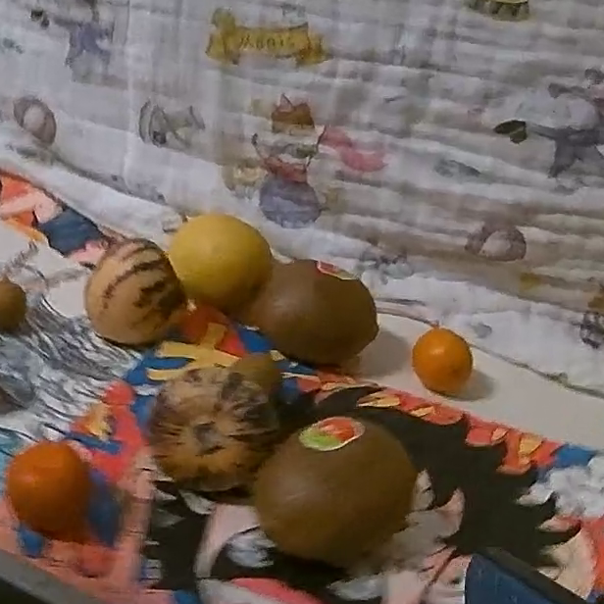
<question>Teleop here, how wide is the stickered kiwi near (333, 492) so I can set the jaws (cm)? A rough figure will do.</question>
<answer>6 centimeters.</answer>
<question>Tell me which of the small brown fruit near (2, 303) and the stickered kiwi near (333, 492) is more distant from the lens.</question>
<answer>The small brown fruit.</answer>
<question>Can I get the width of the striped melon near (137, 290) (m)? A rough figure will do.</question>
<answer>0.05 meters.</answer>
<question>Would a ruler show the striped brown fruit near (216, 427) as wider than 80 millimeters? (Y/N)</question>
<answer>N.</answer>
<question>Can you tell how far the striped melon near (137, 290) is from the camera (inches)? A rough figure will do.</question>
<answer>14 inches.</answer>
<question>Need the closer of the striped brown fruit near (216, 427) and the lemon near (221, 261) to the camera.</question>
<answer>The striped brown fruit.</answer>
